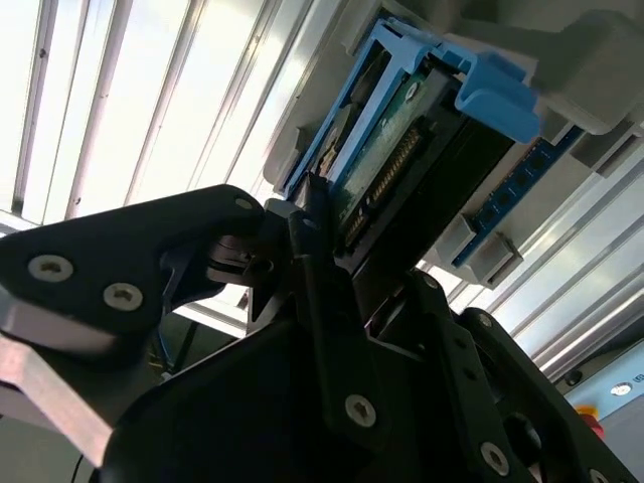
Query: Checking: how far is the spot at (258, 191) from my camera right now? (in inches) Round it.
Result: Around 12 inches
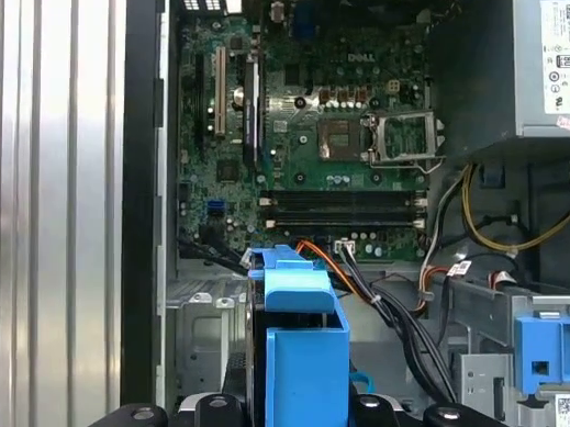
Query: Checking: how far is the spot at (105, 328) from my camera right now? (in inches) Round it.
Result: Around 17 inches
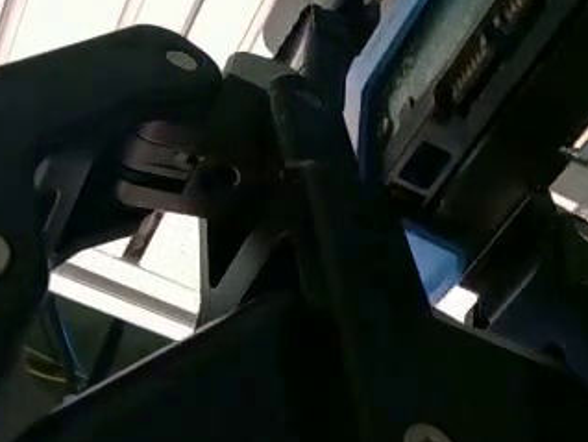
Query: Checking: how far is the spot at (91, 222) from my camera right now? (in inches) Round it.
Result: Around 4 inches
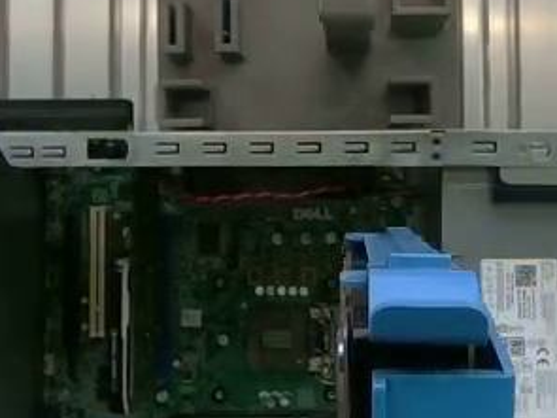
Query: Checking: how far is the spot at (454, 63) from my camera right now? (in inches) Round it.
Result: Around 20 inches
